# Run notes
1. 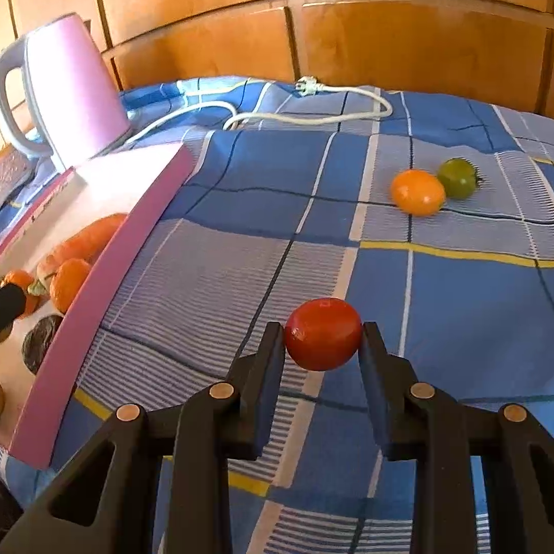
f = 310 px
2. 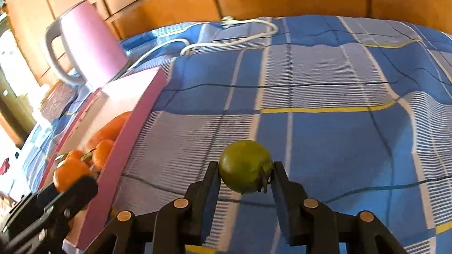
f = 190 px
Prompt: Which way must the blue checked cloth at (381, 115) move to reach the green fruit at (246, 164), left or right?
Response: left

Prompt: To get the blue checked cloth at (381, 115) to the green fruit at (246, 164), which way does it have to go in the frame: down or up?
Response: down

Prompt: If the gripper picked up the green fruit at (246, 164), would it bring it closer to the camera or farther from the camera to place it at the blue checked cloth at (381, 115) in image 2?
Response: farther

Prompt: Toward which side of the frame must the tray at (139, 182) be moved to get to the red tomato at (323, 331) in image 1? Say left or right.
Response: right

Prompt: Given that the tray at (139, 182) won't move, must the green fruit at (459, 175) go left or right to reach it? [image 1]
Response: left

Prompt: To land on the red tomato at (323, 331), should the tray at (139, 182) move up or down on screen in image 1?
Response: down

